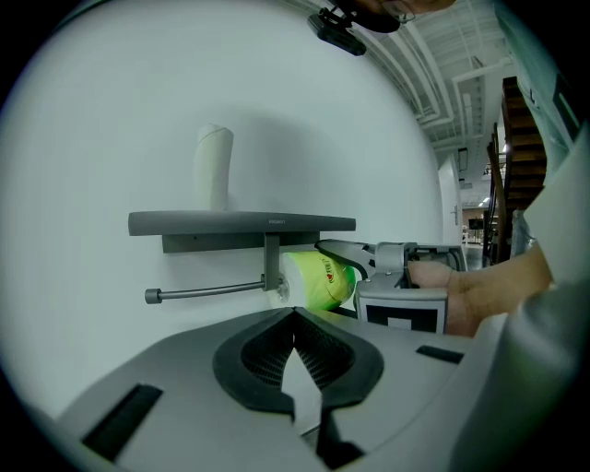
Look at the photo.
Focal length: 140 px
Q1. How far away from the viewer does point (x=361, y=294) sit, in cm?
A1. 8.9 cm

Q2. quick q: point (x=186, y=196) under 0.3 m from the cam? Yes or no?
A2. yes

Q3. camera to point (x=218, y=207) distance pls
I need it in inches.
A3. 4.8 in

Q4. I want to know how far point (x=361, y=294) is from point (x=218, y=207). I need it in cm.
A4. 14.3 cm

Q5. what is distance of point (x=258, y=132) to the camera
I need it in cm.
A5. 21.4 cm

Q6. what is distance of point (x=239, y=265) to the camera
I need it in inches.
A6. 8.3 in

